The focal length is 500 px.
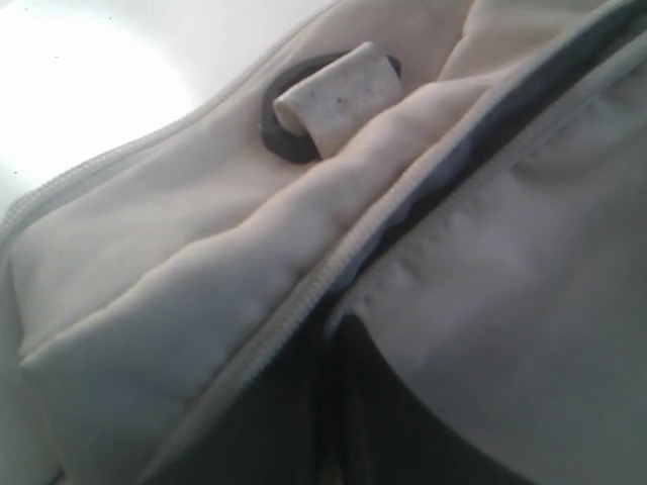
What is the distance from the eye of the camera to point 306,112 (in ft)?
0.424

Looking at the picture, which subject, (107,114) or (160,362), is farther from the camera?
(107,114)

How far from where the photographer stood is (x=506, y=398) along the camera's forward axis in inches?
4.85

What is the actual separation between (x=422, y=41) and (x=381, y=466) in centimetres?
13.3

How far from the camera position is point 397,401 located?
0.260 ft

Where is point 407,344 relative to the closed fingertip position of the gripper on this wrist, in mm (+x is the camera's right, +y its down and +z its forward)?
(18, -5, -2)

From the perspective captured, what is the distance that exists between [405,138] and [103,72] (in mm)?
419

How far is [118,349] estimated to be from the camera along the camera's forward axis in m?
0.096

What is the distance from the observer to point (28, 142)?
42.5 centimetres

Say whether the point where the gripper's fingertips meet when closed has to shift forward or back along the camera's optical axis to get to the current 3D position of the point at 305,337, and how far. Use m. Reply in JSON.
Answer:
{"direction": "back", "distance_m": 0.019}

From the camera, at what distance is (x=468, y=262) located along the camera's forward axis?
125 millimetres

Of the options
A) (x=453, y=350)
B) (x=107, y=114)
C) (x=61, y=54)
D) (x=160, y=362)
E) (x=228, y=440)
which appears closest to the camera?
(x=228, y=440)

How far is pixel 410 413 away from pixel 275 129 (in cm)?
8.4

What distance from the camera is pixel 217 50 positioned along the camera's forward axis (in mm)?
432

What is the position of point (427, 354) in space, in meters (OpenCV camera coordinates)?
(0.025, 0.031, 0.119)

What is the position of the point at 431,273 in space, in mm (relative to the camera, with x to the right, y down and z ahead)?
(27, 12, 122)

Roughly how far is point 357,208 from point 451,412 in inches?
2.14

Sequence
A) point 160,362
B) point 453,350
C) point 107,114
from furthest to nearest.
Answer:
point 107,114, point 453,350, point 160,362

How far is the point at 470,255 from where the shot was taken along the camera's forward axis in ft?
0.410

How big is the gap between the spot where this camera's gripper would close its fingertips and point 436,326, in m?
0.027

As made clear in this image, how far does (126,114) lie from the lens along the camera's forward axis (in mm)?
413

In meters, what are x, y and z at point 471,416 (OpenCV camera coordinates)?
(0.036, 0.047, 0.121)

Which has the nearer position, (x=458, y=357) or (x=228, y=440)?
(x=228, y=440)

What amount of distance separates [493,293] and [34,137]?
1.395 ft

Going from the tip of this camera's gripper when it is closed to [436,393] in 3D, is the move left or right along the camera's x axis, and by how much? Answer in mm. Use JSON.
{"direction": "right", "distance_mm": 25}

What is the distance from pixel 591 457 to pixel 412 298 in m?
0.060
